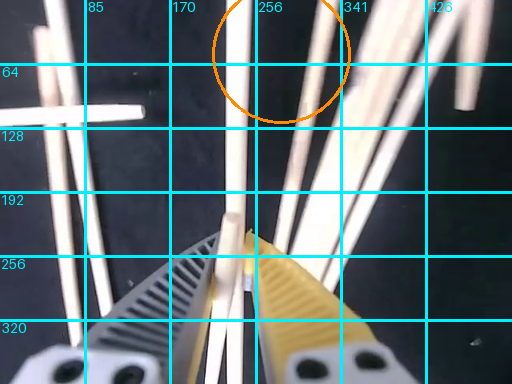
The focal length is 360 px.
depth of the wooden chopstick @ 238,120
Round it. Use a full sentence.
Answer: The camera depth at the wooden chopstick @ 238,120 is 5 in.
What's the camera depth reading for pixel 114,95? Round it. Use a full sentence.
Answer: In this image, the depth of pixel 114,95 is roughly 5 in.
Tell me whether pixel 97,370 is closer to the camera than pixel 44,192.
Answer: Yes
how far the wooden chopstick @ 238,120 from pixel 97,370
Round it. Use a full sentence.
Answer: The Euclidean distance from the wooden chopstick @ 238,120 to pixel 97,370 measures 4 in.
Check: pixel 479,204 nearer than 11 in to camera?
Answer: Yes
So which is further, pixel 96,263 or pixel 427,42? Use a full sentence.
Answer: Comparing pixel 427,42 and pixel 96,263, the more distant object is pixel 96,263.
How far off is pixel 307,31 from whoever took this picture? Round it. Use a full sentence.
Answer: The camera's distance to pixel 307,31 comes out to 5 in.
